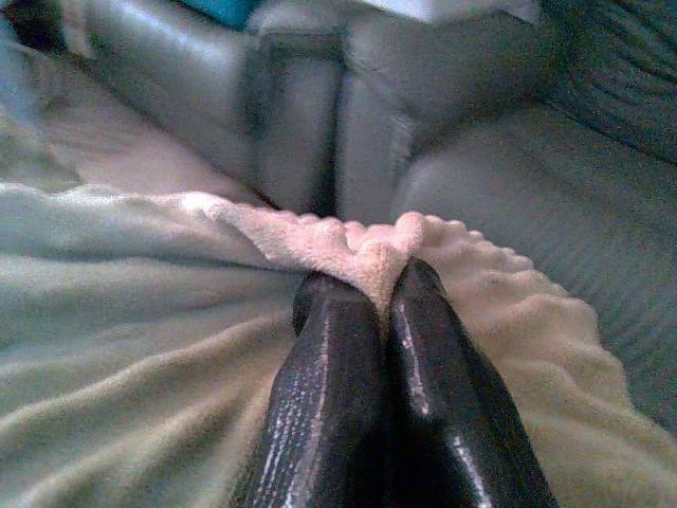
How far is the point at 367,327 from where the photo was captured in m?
0.07

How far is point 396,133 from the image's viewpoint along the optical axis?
28.60 inches

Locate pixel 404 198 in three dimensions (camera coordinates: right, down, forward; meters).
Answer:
(0.111, -0.086, 0.737)

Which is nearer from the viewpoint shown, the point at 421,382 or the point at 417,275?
the point at 421,382

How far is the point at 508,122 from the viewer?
866 mm

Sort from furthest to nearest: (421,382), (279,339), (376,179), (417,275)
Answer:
1. (376,179)
2. (279,339)
3. (417,275)
4. (421,382)

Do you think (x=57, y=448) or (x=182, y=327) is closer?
(x=57, y=448)

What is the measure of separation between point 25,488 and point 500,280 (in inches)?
4.93

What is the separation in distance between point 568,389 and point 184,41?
44.91 inches

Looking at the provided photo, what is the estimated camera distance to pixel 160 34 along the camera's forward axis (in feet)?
3.51

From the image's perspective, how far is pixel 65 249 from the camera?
111 mm

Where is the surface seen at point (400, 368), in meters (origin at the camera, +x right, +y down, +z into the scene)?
(0.009, 0.019, 0.066)

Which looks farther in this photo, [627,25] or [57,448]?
[627,25]

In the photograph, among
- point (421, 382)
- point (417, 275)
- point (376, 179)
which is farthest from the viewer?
point (376, 179)

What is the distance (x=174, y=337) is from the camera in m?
0.10

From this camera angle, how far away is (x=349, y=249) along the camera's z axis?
0.313 ft

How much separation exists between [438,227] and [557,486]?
0.281ft

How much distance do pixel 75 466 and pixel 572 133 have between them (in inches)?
40.90

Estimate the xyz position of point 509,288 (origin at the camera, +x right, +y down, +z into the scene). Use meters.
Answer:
(0.052, 0.012, 0.133)

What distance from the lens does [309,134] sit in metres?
0.94

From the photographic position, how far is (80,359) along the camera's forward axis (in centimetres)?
9.5

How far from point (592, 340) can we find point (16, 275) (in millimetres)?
151

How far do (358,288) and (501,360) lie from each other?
0.05 meters
